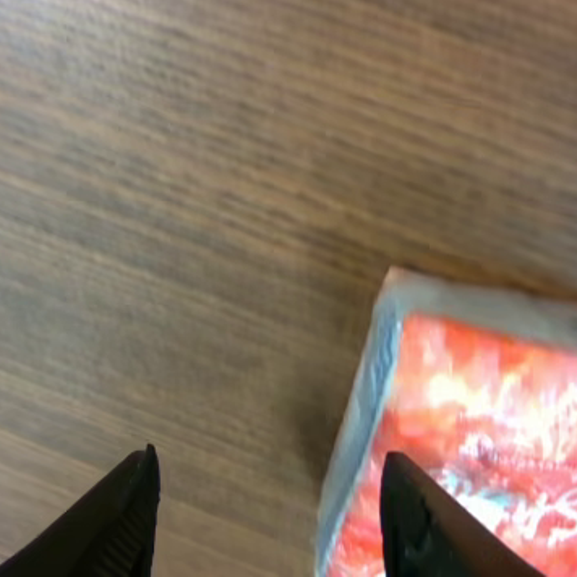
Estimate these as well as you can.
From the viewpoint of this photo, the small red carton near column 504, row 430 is 99 millimetres away.
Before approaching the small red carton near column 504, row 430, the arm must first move 45 millimetres to the right and 5 millimetres up.
